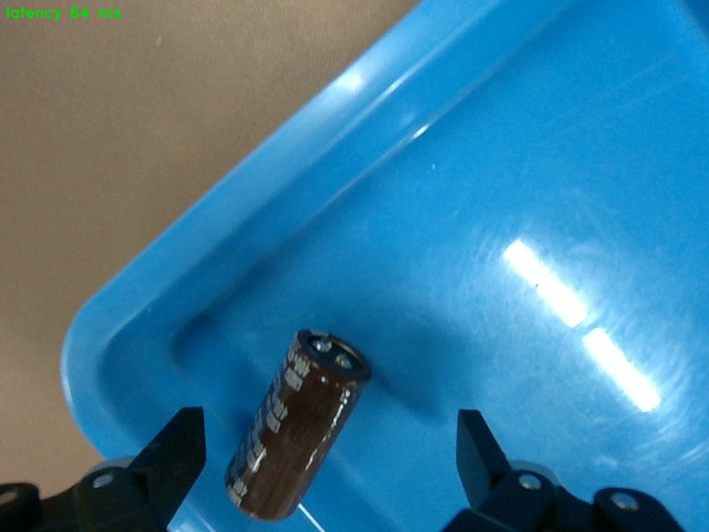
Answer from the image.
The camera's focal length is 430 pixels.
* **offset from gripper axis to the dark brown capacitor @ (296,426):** Left: 0.9 cm, up: 1.5 cm.
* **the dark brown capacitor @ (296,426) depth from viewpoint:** 13.7 cm.
